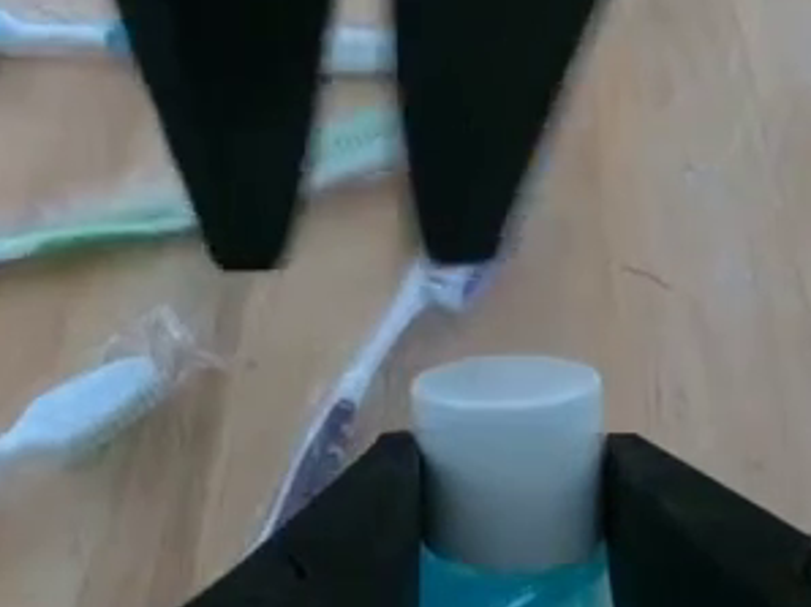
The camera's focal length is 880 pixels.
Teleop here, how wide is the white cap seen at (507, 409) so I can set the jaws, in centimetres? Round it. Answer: 2 cm
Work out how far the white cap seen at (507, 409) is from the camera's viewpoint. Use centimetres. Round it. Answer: 9 cm
